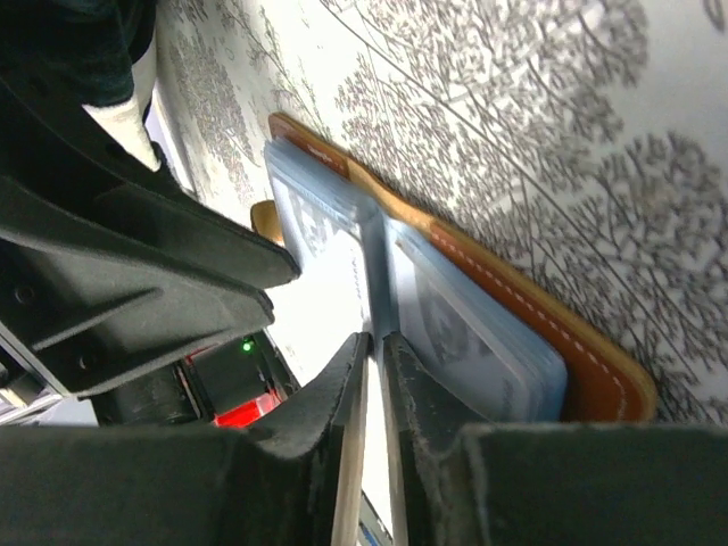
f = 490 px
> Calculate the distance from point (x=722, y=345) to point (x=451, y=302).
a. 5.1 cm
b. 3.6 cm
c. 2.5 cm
a.
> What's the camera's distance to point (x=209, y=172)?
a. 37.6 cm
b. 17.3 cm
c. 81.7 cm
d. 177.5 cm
a.
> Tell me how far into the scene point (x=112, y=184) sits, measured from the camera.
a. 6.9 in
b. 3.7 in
a.
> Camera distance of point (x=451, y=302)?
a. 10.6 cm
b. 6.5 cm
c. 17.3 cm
a.
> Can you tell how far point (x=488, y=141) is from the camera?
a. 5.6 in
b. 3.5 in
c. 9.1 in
b.
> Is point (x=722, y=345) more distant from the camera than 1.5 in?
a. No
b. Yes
b.
